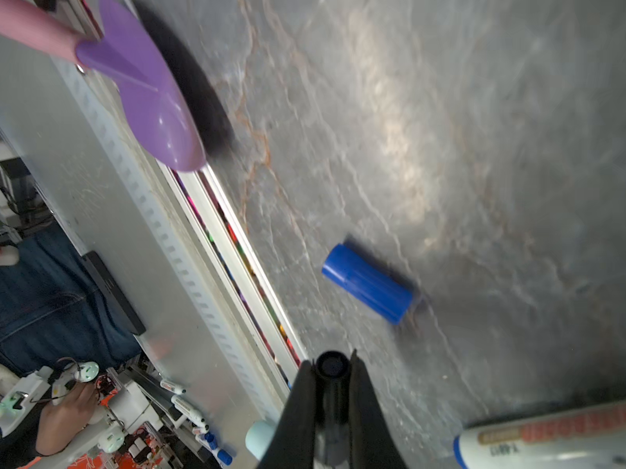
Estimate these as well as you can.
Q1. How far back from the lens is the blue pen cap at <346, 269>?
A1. 103 mm

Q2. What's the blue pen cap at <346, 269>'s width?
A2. 13 mm

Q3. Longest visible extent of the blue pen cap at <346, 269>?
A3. 35 mm

